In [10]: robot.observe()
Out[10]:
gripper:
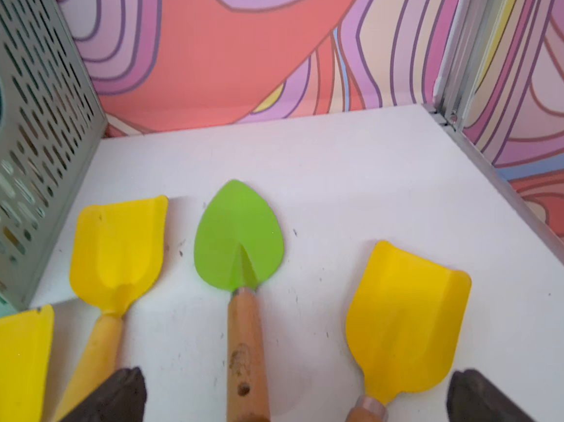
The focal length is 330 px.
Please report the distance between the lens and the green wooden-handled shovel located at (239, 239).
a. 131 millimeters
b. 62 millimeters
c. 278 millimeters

c

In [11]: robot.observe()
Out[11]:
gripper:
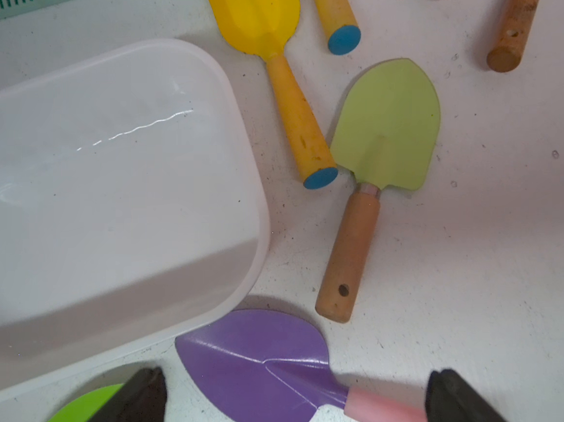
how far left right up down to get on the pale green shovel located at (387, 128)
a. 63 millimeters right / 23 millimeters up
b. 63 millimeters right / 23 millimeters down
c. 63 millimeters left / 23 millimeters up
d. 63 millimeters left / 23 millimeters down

a

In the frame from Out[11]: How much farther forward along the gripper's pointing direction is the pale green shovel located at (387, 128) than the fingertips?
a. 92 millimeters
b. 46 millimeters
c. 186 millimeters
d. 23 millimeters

c

